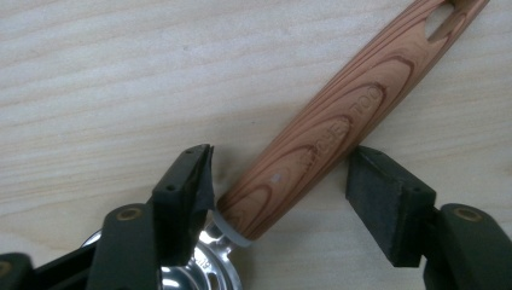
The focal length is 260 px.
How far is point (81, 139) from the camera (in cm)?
11.9
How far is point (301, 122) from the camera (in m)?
0.089
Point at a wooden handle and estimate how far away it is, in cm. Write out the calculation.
Position in the image: (367, 88)
Opposite edges: (329, 82), (374, 128)
Apparent span = √((374 - 329)² + (128 - 82)²) = 64 px
Real span ≈ 2.4 cm
Depth = focal length × real span / apparent span = 260 × 2.4 / 64 = 9.8 cm
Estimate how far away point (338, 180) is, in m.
0.117
